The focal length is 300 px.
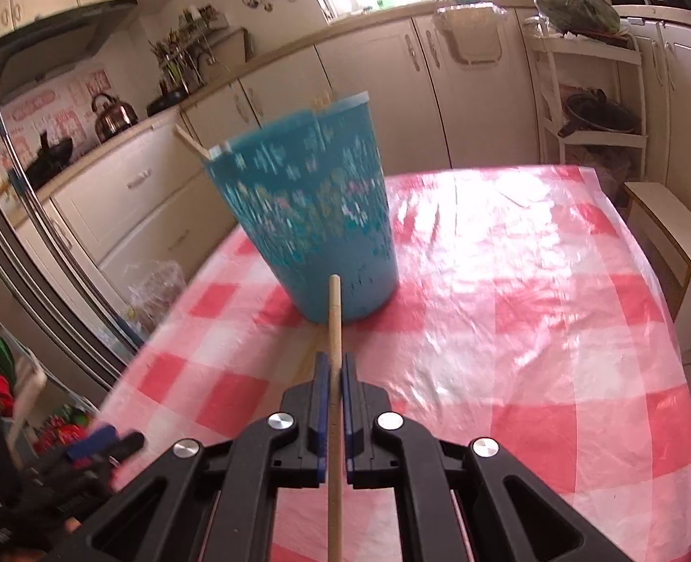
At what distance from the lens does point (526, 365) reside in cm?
16.8

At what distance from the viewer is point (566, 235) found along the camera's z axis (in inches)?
9.37

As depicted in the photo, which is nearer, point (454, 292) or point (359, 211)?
point (359, 211)

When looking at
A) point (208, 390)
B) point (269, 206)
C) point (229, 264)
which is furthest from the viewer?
point (229, 264)

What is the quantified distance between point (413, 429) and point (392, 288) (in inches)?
7.56

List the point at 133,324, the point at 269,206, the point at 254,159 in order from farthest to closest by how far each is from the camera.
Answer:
the point at 133,324 > the point at 269,206 > the point at 254,159

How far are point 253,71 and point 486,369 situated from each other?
131.7 centimetres

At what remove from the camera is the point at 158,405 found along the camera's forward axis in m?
0.237

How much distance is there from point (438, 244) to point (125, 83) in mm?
2147

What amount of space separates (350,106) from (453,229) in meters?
0.186

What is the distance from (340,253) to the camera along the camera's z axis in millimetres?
212

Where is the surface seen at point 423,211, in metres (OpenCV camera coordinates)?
(0.093, -0.083, 0.348)

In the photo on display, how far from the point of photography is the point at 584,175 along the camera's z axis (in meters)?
0.296

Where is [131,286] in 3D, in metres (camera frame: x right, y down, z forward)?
(-0.775, 0.017, 0.904)

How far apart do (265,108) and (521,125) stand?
102.6 centimetres

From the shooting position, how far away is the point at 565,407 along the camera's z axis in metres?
0.135

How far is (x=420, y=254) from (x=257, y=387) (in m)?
0.195

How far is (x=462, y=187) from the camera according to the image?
361mm

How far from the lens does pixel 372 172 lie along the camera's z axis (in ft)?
0.663

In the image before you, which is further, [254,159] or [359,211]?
[359,211]

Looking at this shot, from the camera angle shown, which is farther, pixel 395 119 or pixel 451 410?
pixel 395 119

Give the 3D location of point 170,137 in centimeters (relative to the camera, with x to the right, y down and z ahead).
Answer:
(-81.3, -68.1, 113.8)

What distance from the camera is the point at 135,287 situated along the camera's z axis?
919 millimetres
